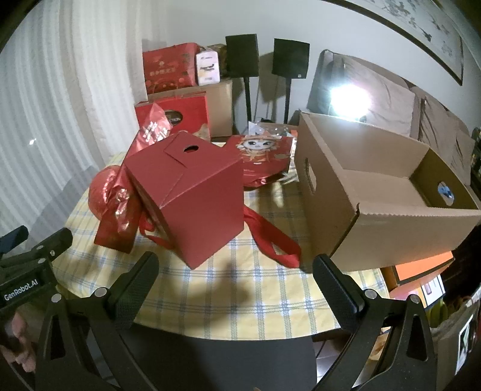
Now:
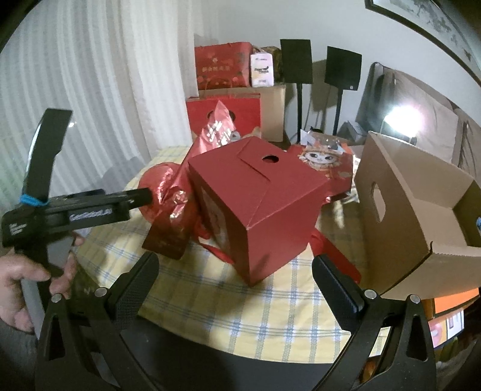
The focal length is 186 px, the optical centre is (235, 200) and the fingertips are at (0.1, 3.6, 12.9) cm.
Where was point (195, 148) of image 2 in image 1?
[132, 149]
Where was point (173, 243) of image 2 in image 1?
[121, 238]
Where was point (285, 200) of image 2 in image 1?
[196, 181]
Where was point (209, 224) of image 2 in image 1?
[151, 216]
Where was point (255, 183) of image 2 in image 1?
[173, 170]
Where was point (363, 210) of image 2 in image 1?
[302, 188]
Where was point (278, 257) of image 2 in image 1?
[213, 238]
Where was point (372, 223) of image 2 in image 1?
[308, 197]
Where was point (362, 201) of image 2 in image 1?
[300, 179]
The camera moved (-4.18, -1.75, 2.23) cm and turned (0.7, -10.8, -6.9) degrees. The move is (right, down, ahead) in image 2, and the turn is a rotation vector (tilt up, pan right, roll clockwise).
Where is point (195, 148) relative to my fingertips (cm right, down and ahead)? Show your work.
Match in image 1: (132, 149)
Lens distortion: too large to triangulate
Depth ≈ 24.4 cm
Right of the camera ≈ -5.5 cm
Down from the camera ≈ -7.1 cm
From the fingertips = (right, down, depth) − fingertips = (-5.5, -7.1, 24.4) − (0.1, 3.6, 12.9) = (-5.6, -10.7, 11.5) cm
If I closed now, would that point be between the fingertips? no
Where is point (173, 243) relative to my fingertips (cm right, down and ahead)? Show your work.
Match in image 1: (121, 238)
Lens distortion: large, but it mostly cancels out here
With the camera's turn undone = (121, 238) rotated by (-0.7, 10.8, 6.9) degrees = (161, 226)
Shift in y = 226 − 243 = -17 px
Pixels from centre = 226 − 200 = 26 px
Depth = (focal length × move down − pixels from centre × move ahead) ÷ shift = (186 × (-1.75) − 26 × 2.23) ÷ (-17) = (-325.5 − 57.98) ÷ (-17) = -383.48 ÷ (-17) = 22.6 cm
Right of the camera ≈ -8.0 cm
Down from the camera ≈ 5.6 cm
From the fingertips = (right, down, depth) − fingertips = (-8.0, 5.6, 22.6) − (0.1, 3.6, 12.9) = (-8.1, 2.0, 9.7) cm
If I closed now, would that point be between the fingertips? no
